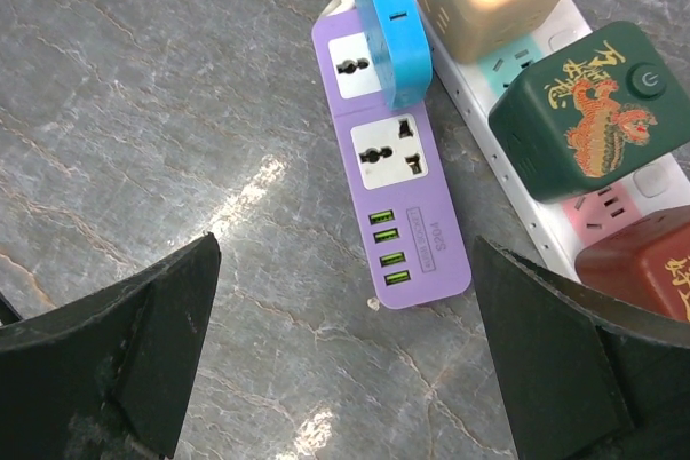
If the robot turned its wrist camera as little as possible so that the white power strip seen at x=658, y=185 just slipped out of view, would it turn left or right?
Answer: Left
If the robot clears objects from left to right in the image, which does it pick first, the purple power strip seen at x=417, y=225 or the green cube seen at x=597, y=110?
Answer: The purple power strip
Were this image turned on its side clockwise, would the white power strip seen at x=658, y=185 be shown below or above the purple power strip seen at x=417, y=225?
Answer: Below
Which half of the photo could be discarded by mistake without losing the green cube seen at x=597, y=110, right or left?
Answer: Left
